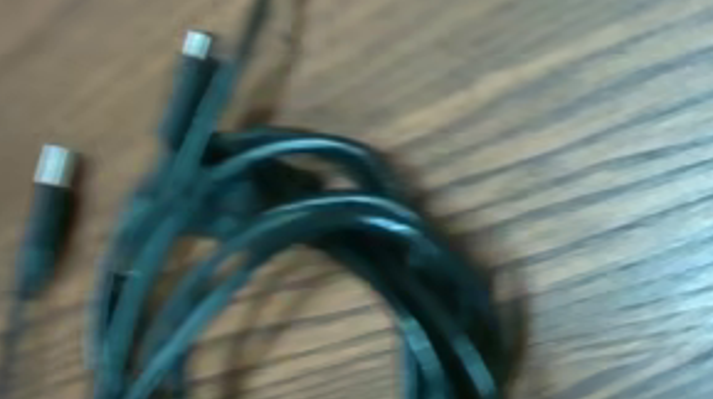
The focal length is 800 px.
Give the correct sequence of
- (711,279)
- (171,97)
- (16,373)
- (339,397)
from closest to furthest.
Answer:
(711,279) → (339,397) → (171,97) → (16,373)

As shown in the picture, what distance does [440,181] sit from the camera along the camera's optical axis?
0.191 m

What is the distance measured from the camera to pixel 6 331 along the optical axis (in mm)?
273

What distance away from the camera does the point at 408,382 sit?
0.172 metres

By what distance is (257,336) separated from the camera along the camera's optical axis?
215 mm

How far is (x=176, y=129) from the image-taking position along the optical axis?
220 mm

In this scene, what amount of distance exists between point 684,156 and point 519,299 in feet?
0.154

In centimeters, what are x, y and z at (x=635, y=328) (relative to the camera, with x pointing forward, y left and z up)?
(16.0, -5.7, -2.7)

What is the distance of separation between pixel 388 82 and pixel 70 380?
0.443 feet

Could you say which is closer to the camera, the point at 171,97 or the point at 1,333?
the point at 171,97

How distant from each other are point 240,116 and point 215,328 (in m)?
0.059

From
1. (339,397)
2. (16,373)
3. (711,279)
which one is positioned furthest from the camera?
(16,373)

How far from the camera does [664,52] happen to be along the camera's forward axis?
6.48 inches

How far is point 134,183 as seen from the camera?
25.0 cm

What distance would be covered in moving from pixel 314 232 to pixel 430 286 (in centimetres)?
3.1

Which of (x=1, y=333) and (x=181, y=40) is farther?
(x=1, y=333)

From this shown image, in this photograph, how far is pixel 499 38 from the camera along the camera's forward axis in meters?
0.188

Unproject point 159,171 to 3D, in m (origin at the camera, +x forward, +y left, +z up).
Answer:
(0.224, 0.053, 0.008)

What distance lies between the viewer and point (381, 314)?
0.195 meters

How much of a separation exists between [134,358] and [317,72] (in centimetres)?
9.3

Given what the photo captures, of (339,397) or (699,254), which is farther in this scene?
(339,397)

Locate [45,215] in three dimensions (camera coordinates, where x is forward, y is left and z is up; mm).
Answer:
(260, 95, -5)
